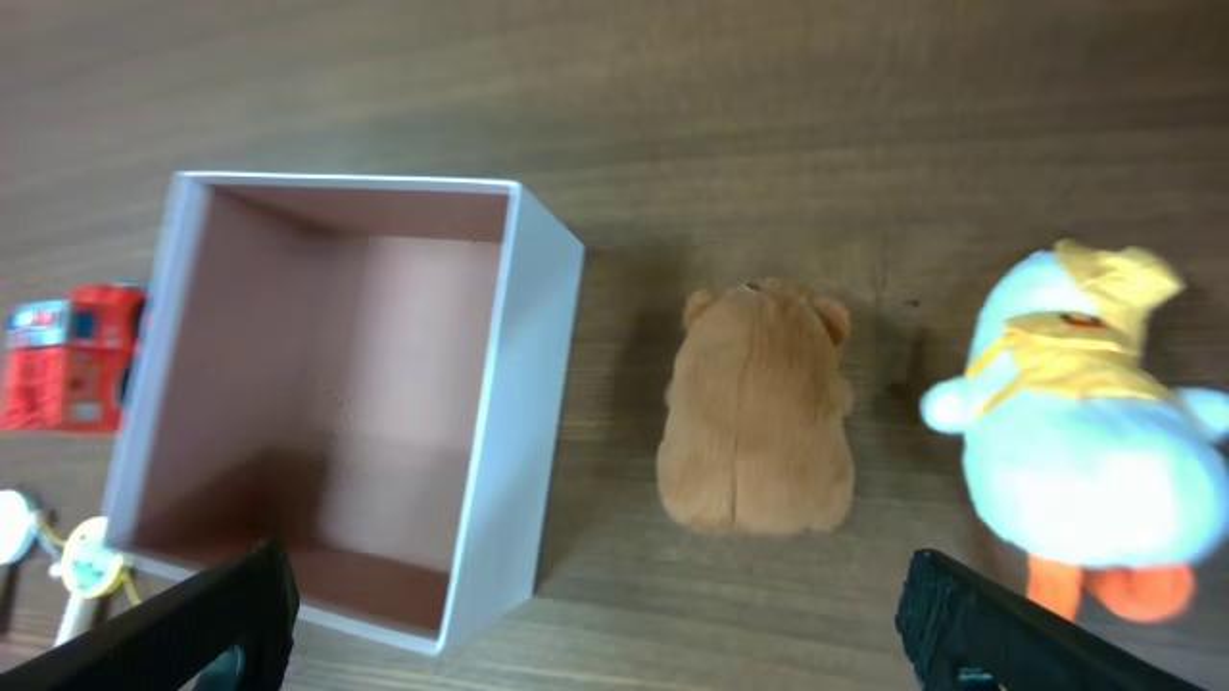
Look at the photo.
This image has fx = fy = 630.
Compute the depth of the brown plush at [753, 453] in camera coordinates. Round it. 23 cm or so.
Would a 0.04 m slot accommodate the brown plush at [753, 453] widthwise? no
